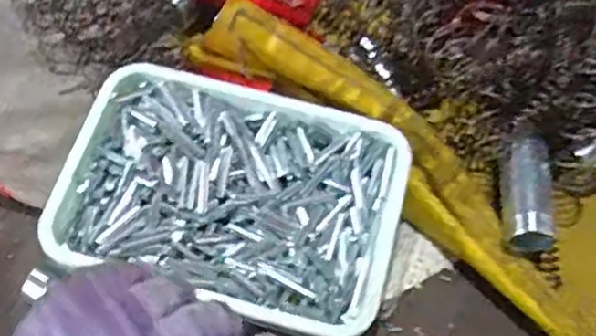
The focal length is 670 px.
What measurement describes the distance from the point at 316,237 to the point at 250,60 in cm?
11.2

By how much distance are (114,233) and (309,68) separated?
0.455 feet

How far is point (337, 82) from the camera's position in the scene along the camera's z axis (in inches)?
14.86

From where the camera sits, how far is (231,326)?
263mm

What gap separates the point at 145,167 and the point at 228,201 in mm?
49

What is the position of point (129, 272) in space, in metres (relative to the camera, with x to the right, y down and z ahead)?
(-0.071, 0.044, 0.272)

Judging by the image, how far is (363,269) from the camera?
1.118 ft

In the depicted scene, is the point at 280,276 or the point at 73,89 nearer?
the point at 280,276

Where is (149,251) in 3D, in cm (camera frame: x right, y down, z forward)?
(-7.7, 4.3, 33.7)

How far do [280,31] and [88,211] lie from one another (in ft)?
0.47

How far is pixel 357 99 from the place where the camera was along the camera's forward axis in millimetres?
380

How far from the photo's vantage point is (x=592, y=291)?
0.38 m

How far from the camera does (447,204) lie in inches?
15.10

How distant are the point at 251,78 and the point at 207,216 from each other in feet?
0.30

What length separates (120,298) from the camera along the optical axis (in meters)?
0.26

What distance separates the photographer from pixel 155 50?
427 mm

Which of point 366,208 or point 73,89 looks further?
point 73,89

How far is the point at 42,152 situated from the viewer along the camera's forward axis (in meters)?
0.39

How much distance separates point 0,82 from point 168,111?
0.12 meters

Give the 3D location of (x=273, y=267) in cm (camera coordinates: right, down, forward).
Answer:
(-1.4, 5.3, 35.0)
